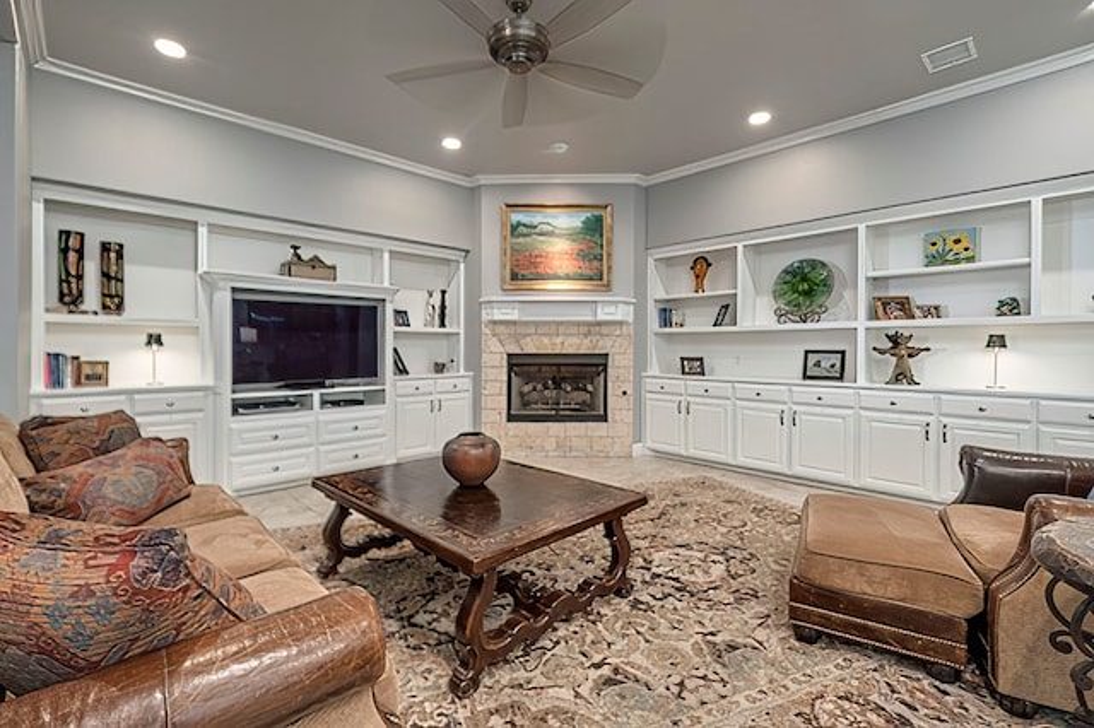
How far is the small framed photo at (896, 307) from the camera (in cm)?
414.5
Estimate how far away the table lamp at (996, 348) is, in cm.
367.3
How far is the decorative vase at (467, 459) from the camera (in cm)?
241.4
